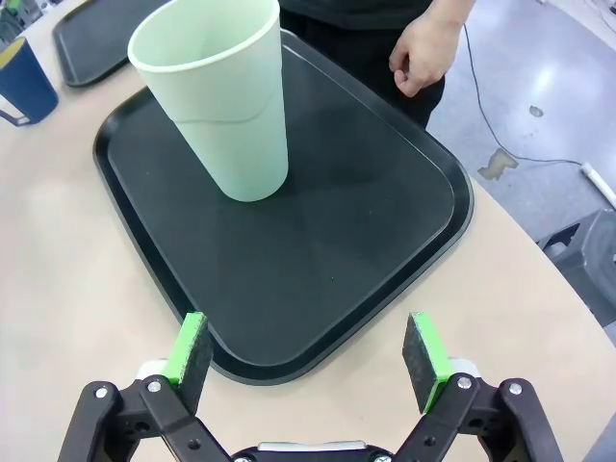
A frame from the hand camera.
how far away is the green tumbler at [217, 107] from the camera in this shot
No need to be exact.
roughly 18 centimeters

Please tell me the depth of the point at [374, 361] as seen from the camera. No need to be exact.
roughly 25 centimeters

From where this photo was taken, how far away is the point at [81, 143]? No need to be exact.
roughly 35 centimeters

